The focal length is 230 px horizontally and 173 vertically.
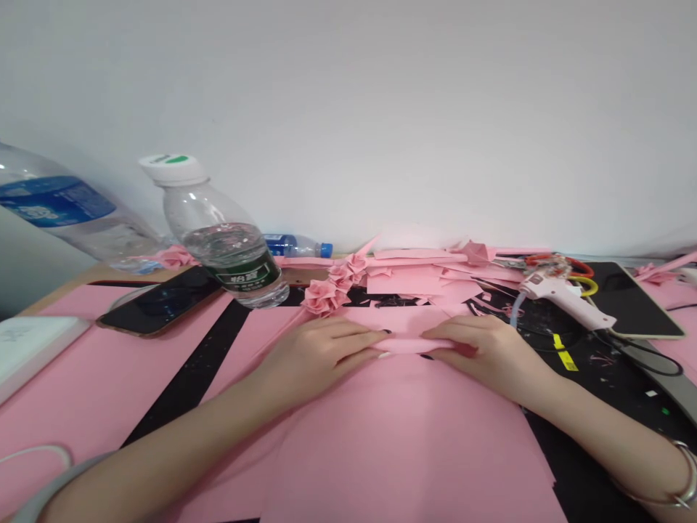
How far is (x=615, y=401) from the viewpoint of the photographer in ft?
0.64

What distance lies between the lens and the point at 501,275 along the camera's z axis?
12.95 inches

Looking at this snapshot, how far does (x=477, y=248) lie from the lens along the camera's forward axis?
1.002ft

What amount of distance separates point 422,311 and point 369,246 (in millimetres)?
145

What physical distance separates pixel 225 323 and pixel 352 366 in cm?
18.3

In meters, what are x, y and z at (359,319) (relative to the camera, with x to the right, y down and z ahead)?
(0.017, 0.101, 0.301)

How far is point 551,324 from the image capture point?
0.881 feet

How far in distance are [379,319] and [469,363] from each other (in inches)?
4.91

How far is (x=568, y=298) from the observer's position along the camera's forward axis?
0.828 ft

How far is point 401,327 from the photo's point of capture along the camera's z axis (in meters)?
0.28

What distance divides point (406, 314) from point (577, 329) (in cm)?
22.9

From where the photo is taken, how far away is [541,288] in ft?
0.88

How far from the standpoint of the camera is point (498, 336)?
17.9 centimetres

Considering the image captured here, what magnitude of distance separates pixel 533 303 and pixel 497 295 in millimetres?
55

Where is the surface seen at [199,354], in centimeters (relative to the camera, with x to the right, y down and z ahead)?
(-16.0, 13.7, 28.6)

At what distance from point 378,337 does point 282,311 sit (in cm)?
15.0

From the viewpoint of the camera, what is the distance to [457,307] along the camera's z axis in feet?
0.97

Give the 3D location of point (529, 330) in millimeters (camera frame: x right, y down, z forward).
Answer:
(238, 121, 263)
